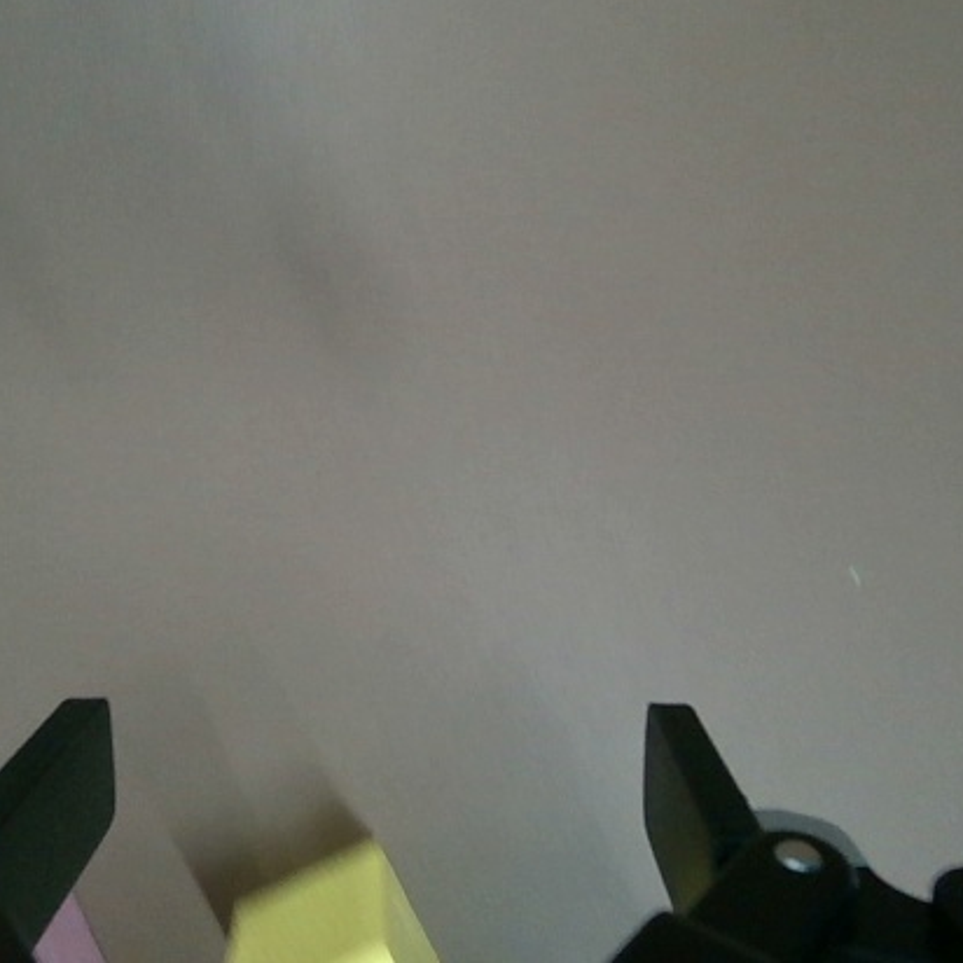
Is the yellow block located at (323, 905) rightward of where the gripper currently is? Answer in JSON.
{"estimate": false}
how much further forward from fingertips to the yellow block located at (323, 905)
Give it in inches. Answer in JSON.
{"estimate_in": 5.9}
